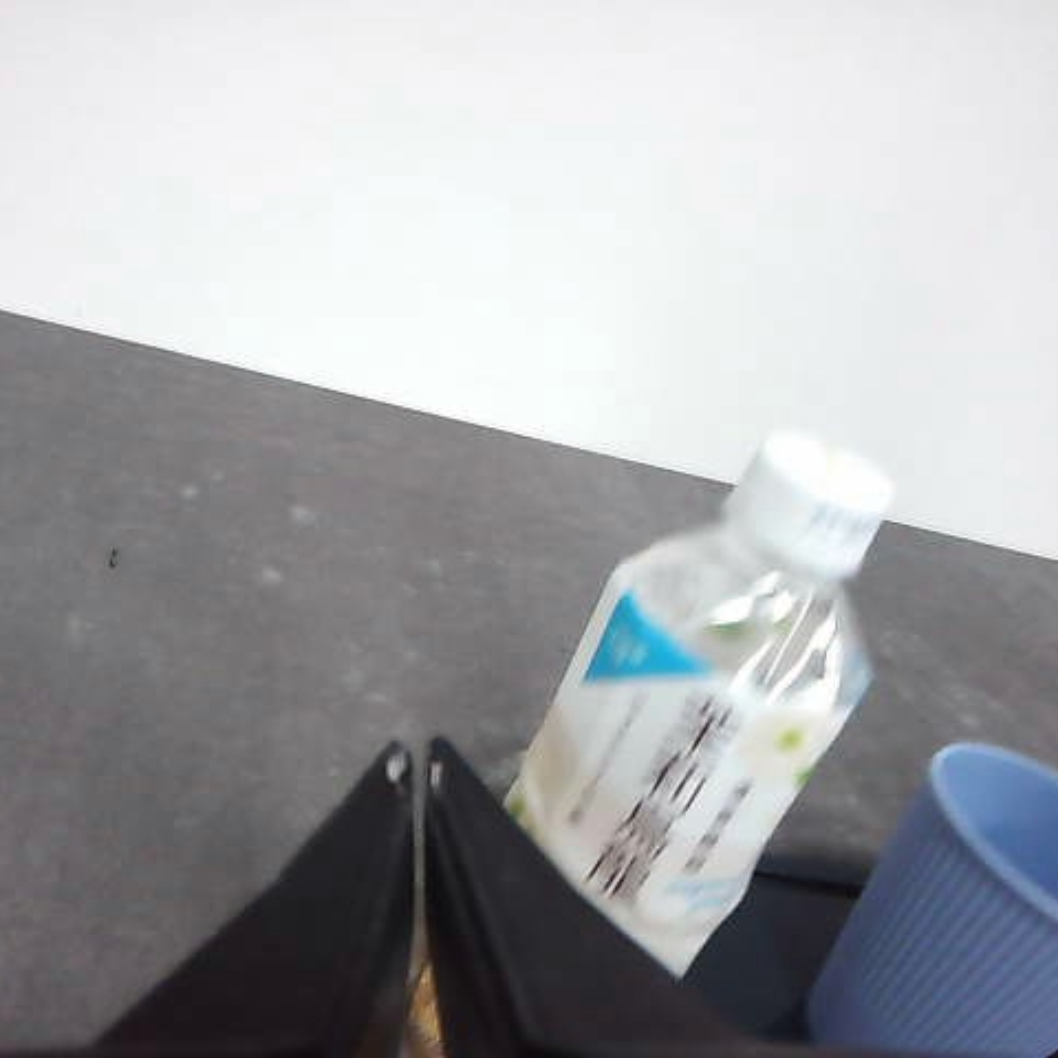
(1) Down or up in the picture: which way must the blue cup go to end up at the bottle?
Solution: up
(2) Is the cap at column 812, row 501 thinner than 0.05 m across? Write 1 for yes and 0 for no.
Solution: 1
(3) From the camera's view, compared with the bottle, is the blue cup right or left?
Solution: right
